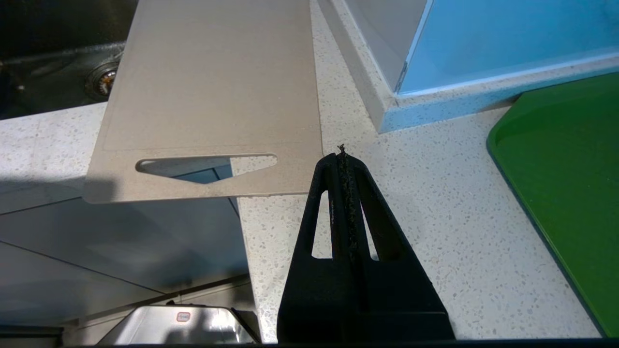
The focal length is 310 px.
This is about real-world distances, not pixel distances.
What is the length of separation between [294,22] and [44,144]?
0.351 meters

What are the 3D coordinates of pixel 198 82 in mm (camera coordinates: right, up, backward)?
(-142, 118, -395)

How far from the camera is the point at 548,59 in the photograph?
35.4 centimetres

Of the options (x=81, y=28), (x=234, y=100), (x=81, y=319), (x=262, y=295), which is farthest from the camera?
(x=81, y=319)

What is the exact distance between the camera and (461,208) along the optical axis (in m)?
0.331

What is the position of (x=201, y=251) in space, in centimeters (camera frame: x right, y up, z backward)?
(-25.2, -17.7, -72.2)

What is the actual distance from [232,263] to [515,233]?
29.52 inches

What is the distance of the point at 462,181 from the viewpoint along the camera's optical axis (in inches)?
13.67

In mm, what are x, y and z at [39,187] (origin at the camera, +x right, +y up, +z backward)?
(-292, -13, -333)

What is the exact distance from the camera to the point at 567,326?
277 millimetres

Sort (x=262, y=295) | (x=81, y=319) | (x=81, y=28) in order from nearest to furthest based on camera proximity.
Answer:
(x=262, y=295) → (x=81, y=28) → (x=81, y=319)

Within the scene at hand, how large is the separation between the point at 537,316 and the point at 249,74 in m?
0.405

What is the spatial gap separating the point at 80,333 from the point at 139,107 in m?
1.053

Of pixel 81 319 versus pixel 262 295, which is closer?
pixel 262 295

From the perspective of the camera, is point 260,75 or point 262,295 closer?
point 262,295

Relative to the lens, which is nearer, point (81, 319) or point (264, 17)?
point (264, 17)

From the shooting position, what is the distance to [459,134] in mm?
378

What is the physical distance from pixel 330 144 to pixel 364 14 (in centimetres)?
15.4

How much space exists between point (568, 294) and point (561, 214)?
85 millimetres

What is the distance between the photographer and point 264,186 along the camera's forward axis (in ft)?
1.086

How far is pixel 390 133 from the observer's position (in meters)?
0.373

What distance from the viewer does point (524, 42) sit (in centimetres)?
31.4

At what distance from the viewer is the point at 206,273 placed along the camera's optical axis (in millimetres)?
916
